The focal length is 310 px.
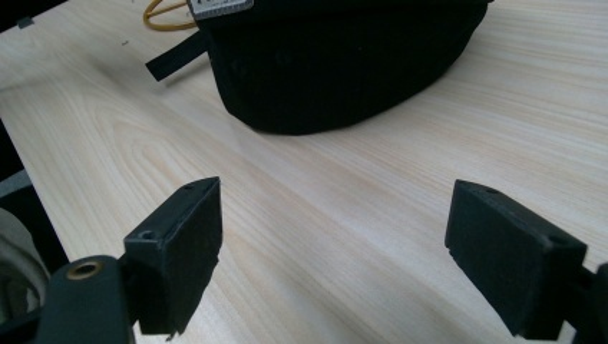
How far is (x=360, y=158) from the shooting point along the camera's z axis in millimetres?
167

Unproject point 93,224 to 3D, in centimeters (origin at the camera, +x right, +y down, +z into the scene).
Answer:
(-12.5, 3.1, 18.4)

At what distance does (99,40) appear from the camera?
377mm

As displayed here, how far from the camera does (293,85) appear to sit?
16.6 cm

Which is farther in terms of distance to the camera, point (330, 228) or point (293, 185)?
point (293, 185)

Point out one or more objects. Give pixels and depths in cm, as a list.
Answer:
- cap (343, 58): 15.8 cm

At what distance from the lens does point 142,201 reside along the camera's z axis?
0.609 ft

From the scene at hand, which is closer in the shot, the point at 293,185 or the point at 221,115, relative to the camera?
the point at 293,185

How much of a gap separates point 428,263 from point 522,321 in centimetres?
6.2

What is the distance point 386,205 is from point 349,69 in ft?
0.239

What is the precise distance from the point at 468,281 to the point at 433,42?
125 mm

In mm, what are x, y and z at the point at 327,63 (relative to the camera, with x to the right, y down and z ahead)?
(12, -55, 159)

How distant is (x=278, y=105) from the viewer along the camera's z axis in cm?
17.6

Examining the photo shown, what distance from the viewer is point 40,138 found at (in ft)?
0.861

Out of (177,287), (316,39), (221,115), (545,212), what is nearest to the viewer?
(177,287)

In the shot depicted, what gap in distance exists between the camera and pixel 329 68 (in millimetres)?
160

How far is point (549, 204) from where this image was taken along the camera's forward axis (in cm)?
12.9

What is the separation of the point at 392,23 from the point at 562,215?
11.3 centimetres
